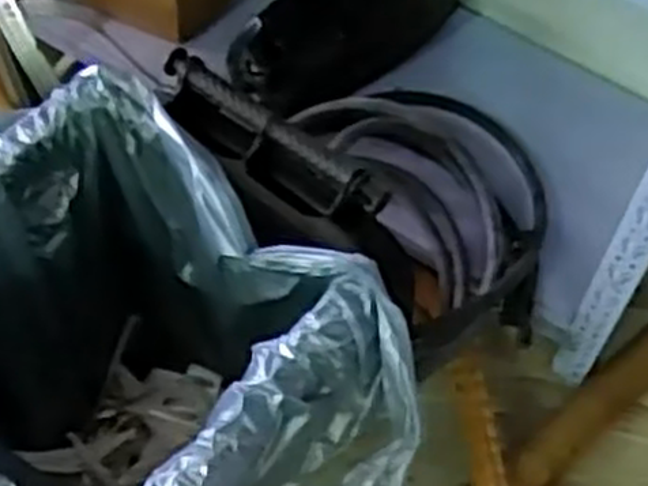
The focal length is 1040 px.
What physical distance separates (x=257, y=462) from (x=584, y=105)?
2.868 feet

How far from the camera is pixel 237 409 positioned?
0.865m

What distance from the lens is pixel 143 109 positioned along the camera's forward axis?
1024 millimetres

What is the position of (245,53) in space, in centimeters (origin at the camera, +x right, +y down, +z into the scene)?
(-10.7, -25.9, 144.5)

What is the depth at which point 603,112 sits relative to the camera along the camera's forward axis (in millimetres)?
1511

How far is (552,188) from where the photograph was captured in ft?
4.920

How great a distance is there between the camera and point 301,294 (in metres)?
0.982

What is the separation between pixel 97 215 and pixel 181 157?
0.166m

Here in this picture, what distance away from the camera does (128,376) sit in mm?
1344

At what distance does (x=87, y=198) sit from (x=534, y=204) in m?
0.617

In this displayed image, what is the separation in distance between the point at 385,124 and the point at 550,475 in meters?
0.503

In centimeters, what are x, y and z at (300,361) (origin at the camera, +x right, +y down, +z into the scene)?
(-2.0, 10.1, 88.7)

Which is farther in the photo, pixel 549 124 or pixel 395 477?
pixel 549 124

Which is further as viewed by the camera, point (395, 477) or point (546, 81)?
point (546, 81)

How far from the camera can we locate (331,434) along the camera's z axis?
3.052 ft

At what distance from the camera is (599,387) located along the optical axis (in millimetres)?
1401

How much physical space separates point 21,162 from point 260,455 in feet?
1.217

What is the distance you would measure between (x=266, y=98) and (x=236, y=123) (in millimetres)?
394

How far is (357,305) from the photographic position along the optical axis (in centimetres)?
90.9

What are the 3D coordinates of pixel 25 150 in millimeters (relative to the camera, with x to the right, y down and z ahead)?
(-283, -87, 1004)
